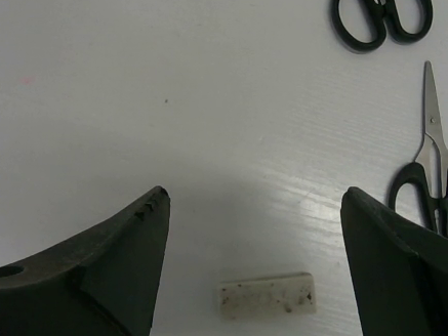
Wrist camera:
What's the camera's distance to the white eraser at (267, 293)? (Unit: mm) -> It's about 220 mm away.
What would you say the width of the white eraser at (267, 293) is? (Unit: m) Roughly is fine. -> Something like 0.02 m.
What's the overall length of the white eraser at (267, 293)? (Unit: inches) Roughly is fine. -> around 2 in
